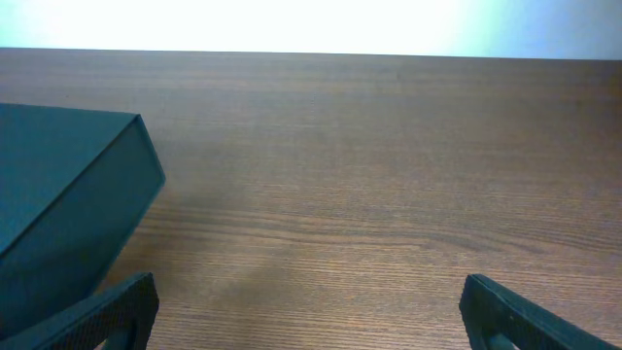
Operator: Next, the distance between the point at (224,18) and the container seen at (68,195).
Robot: Approximately 44.4 cm.
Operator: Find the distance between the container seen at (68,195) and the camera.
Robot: I'd estimate 21.4 cm.
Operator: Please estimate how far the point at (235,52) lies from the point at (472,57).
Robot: Roughly 43.7 cm.
